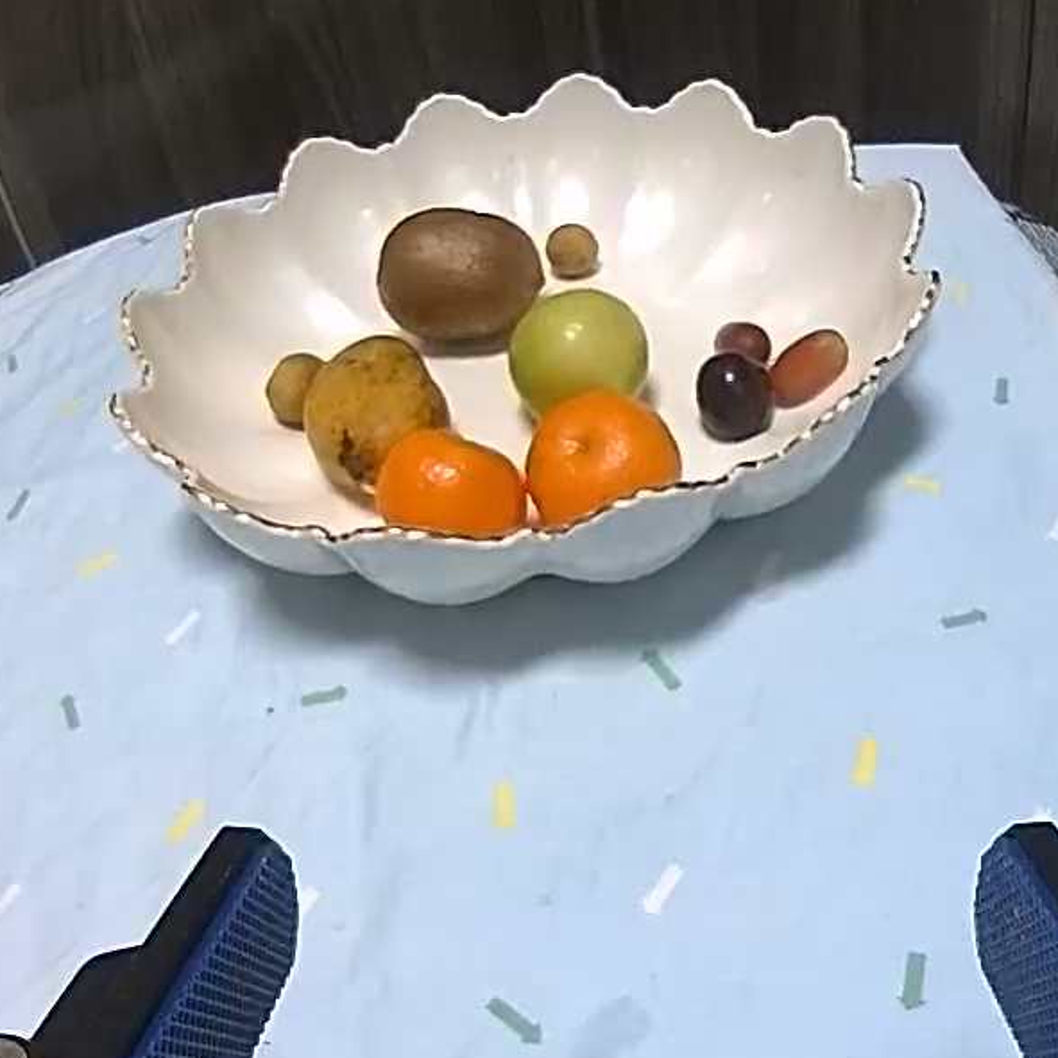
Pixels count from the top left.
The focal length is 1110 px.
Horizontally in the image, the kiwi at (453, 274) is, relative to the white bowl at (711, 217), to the left.
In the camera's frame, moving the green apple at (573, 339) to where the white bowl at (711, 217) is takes 5.2cm to the right, 6.8cm up and 8.9cm forward.
